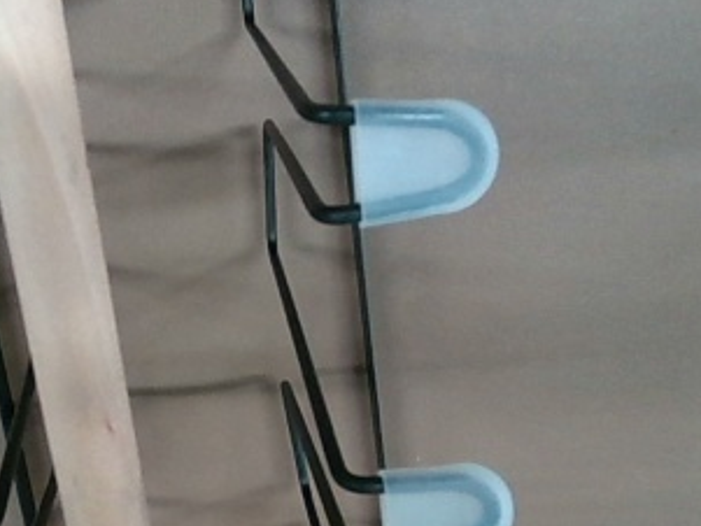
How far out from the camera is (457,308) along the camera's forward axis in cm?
32.1

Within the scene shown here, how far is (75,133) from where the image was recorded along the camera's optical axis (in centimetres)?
11.5

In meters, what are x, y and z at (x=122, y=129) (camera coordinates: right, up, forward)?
(-0.075, 0.044, 0.290)

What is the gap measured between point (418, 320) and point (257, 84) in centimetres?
9.8

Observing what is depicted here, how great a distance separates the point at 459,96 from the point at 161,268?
113mm

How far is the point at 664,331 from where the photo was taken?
1.094 ft

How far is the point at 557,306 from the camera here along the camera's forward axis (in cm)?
32.6

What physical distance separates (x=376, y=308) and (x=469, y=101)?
0.075 m

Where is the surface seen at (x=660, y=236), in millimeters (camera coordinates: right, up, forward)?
(103, 9, 325)

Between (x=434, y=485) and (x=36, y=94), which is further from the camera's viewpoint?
(x=434, y=485)

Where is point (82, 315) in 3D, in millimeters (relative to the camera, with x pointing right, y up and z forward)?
(-37, -7, 119)

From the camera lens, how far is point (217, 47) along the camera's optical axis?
288mm

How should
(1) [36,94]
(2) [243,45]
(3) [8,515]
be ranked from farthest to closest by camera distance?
(3) [8,515], (2) [243,45], (1) [36,94]

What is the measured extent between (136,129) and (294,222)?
61mm

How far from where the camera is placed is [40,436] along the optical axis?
1.010 feet

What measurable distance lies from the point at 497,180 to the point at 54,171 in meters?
0.217

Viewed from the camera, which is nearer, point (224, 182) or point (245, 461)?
point (224, 182)

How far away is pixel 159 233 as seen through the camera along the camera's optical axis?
0.299m

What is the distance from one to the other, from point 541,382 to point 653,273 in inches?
2.08

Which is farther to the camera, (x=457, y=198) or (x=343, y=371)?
(x=343, y=371)

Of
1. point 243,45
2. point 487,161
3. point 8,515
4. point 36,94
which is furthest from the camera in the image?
point 8,515

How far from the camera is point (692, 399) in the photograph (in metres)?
0.342

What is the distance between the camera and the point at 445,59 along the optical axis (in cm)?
30.0
